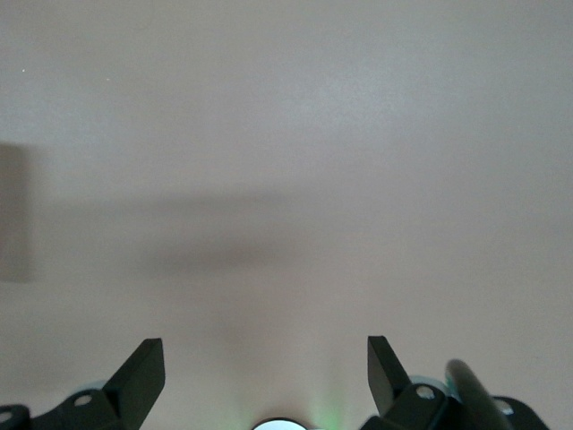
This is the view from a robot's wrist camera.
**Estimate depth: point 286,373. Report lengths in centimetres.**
~67.9 centimetres.

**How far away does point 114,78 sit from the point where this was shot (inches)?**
~22.4 inches.

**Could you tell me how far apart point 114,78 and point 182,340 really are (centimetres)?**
~48.8 centimetres.

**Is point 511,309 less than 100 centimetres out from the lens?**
Yep.

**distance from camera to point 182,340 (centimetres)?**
~67.0 centimetres.

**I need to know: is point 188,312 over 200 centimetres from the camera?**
Nope.

